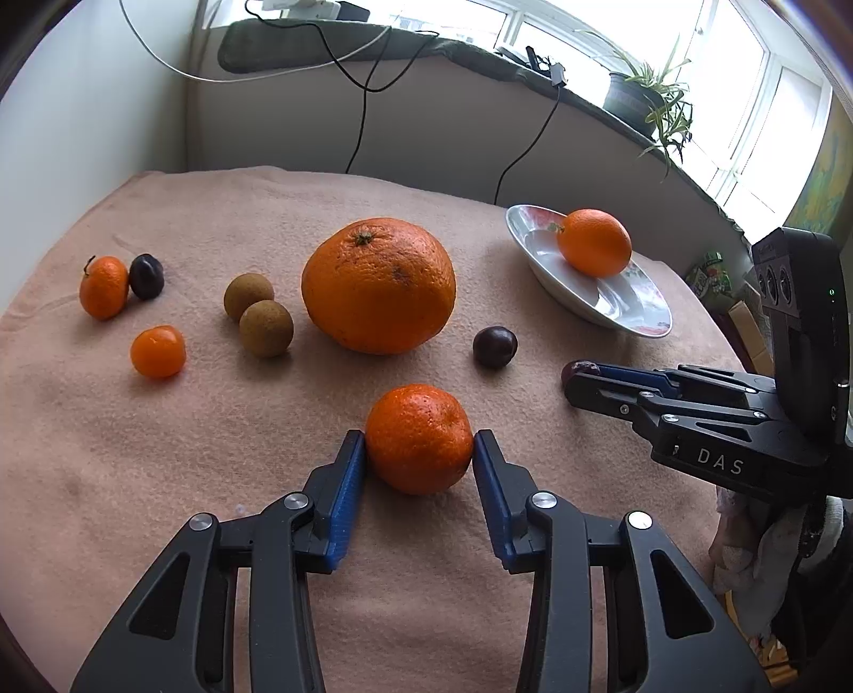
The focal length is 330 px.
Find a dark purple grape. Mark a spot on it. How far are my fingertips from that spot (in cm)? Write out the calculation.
Where the fingertips would meet: pixel (420, 439), depth ≈ 13.1 cm
Dark purple grape: pixel (496, 345), depth ≈ 16.6 cm
Ahead = object depth - fingertip depth = 16.6 - 13.1 = 3.5 cm
Right of the fingertips ≈ 3.9 cm
Down from the fingertips ≈ -4.0 cm
Straight-line distance = sqrt(ahead^2 + right^2 + down^2) = sqrt(3.5^2 + 3.9^2 + (-4.0)^2) = 6.6 cm
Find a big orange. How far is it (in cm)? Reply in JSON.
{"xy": [380, 284], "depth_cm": 12.5}
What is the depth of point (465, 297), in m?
0.209
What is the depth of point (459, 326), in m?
0.191
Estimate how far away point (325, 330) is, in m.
0.138
